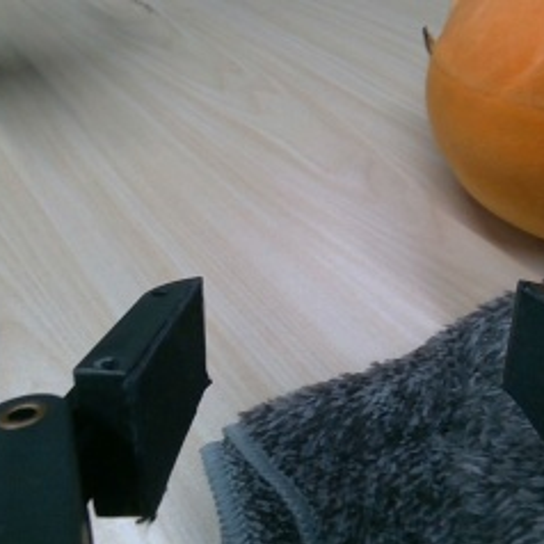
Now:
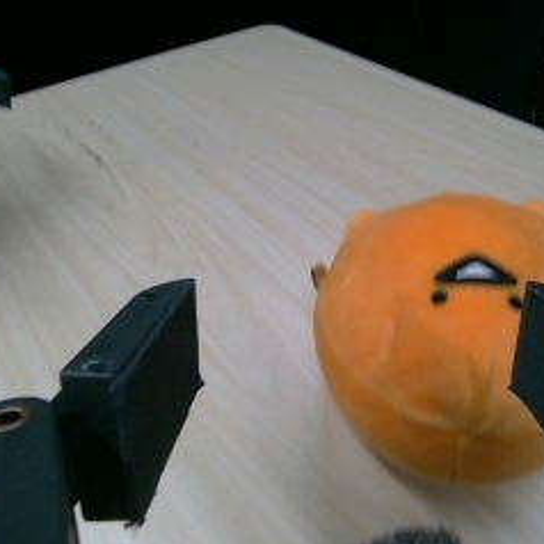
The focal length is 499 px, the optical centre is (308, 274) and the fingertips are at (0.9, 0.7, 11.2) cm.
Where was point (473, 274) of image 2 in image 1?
out of view
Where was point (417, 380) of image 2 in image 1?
out of view
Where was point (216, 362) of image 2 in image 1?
[301, 167]
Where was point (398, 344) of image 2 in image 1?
out of view
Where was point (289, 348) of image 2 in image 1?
[381, 154]
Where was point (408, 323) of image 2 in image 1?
out of view
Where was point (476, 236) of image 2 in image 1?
out of view
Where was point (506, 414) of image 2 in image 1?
out of view
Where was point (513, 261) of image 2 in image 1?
out of view
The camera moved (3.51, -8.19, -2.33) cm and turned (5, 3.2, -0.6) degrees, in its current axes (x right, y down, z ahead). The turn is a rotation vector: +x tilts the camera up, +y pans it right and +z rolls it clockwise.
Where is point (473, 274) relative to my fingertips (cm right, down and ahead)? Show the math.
In image 1: out of view, so can't triangulate
Depth by eye ~ 18.0 cm
Right of the camera = (x - centre x) * depth / focal length = (473 - 308) * 18.0 / 499 = 6.0 cm
Down from the camera = (y - centre y) * depth / focal length = (274 - 274) * 18.0 / 499 = 0.0 cm
Offset = (right, down, depth) - fingertips = (6.0, 0.0, 18.0) - (0.9, 0.7, 11.2) = (5.1, -0.7, 6.8) cm
Between the fingers? no
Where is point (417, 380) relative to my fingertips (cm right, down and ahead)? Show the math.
In image 1: out of view, so can't triangulate
Depth by eye ~ 17.1 cm
Right of the camera = (x - centre x) * depth / focal length = (417 - 308) * 17.1 / 499 = 3.7 cm
Down from the camera = (y - centre y) * depth / focal length = (380 - 274) * 17.1 / 499 = 3.6 cm
Offset = (right, down, depth) - fingertips = (3.7, 3.6, 17.1) - (0.9, 0.7, 11.2) = (2.8, 2.9, 5.9) cm
Between the fingers? no
